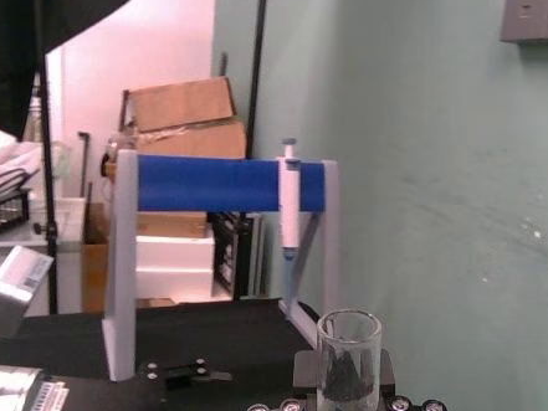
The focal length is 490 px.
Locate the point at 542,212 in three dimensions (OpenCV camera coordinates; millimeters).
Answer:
(414, 12, 722)

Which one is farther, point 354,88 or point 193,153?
point 193,153

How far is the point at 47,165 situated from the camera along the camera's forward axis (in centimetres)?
115.0

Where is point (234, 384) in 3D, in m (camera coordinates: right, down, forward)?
(-0.050, 0.228, 0.633)

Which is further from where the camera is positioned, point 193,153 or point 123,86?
point 123,86

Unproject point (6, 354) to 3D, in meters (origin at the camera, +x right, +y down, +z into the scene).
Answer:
(-0.343, 0.192, 0.661)

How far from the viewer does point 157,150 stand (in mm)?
1796

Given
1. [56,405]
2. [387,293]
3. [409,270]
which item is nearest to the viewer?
[56,405]

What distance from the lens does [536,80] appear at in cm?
72.8

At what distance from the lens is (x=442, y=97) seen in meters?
0.93

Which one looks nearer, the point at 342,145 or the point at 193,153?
the point at 342,145

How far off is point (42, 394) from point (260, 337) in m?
0.40

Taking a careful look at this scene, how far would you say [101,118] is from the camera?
2.64 metres

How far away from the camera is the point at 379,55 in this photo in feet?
3.75

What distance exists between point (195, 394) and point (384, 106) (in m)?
0.78

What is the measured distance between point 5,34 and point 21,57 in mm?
67

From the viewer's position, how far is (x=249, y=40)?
6.957ft

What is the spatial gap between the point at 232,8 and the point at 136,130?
90.8 centimetres

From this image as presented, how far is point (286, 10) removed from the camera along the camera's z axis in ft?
5.51

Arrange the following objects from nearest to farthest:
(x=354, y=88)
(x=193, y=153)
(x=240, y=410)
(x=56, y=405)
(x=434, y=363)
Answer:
(x=56, y=405) < (x=240, y=410) < (x=434, y=363) < (x=354, y=88) < (x=193, y=153)

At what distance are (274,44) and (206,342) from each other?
1.34 metres

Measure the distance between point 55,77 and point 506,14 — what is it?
7.590ft

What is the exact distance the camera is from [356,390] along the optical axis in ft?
0.46
